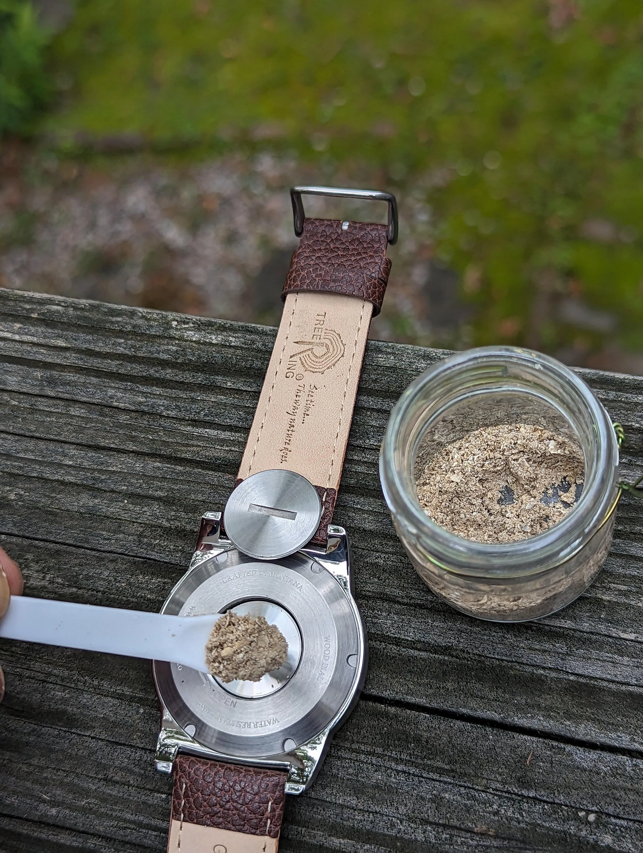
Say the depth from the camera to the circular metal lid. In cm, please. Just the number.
23.0
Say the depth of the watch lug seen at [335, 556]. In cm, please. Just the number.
22.8
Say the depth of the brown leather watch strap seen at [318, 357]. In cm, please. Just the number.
24.9
